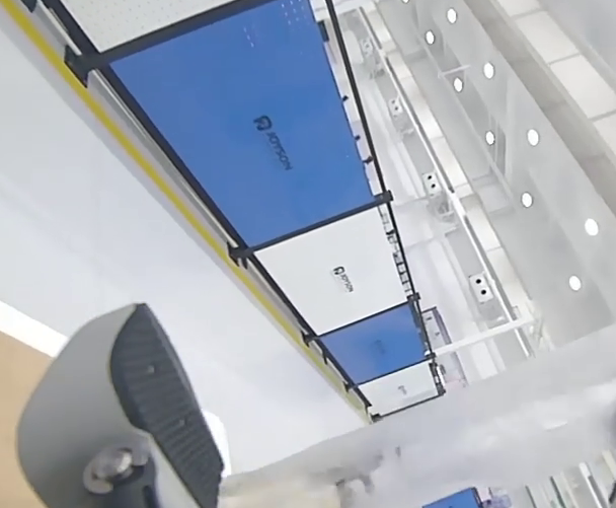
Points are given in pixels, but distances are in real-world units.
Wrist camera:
Operator: Could you work out the distance between point (249,228) and point (420,215)?
Robot: Around 4.21 m.
Operator: which of point (607,197) and point (387,269) does the camera see from farther away
Robot: Point (607,197).
Operator: I'm wondering how far point (387,269) is from point (561,195).
Robot: Around 3.37 m.
Operator: Tell me how far it is between point (294,316) and point (66,319).
Robot: Around 2.57 m.
Operator: Is point (249,228) at less than 2 m from the camera? Yes or no?
Robot: No.
Operator: How far is point (66,319) from where the picture was taken?
Robot: Around 1.59 m.
